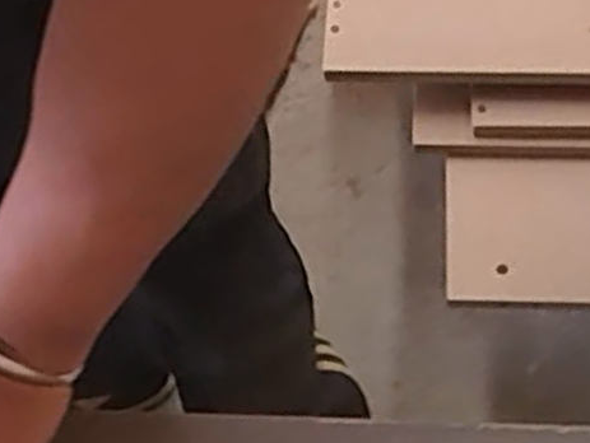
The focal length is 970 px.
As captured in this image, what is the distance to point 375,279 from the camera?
3.931 feet

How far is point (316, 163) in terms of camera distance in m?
1.280

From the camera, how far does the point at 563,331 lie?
114.6cm

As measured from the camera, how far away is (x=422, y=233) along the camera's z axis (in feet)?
3.963

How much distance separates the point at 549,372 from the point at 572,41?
384 mm

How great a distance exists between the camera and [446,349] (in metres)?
1.132

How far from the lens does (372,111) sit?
4.217 ft

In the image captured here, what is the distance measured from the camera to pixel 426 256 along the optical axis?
1.195 meters

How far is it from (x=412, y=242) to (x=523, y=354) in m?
0.196

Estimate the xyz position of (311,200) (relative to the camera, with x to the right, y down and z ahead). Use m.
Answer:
(0.022, -0.026, 1.261)

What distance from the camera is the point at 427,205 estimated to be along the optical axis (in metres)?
1.222

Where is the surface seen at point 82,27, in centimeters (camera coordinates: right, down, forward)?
(-6.8, -6.2, 32.2)

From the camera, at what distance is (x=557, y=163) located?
3.151 feet

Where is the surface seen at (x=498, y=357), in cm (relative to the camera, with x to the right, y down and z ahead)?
(24.1, 16.1, 113.0)

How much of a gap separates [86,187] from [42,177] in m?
0.022
